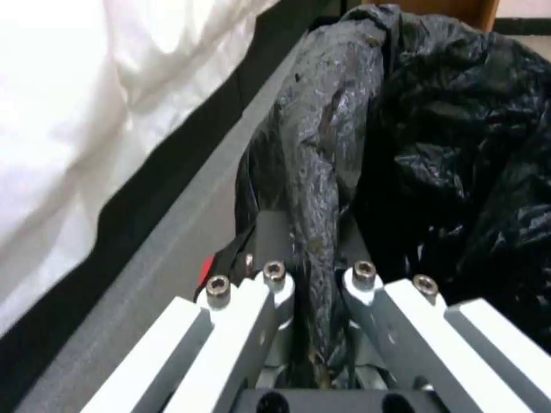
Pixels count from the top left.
Work out how far the point at x=107, y=338 is from the camera's viewpoint.
30.9 cm
Find the real distance, not the image one, between the point at x=213, y=311 and the point at x=40, y=391.
29.4 cm
How far from the camera would you say the point at x=213, y=311 is?
8.7 cm
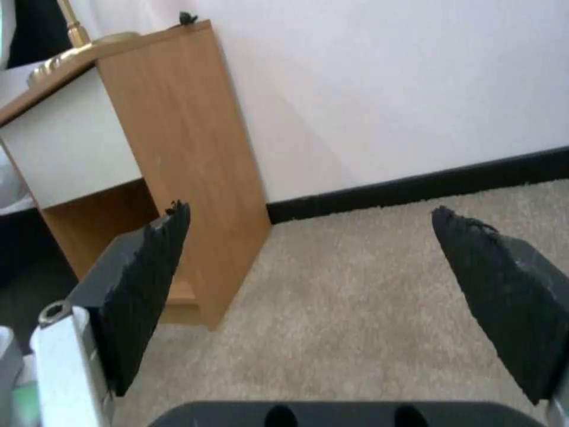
Work out how far the point at x=496, y=385 is from the camera's viewpoint.
34.1 cm
Find the real distance, not the image one, between the point at x=369, y=303 and the point at x=496, y=385.
19.7 cm
How far from the camera would you say the point at x=369, y=303 is?
50.5 cm
